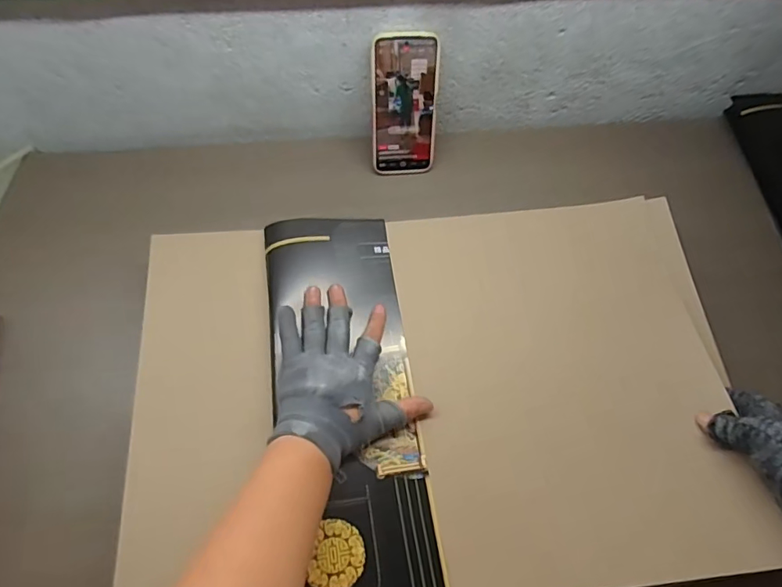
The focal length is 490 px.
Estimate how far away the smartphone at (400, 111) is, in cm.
59.7
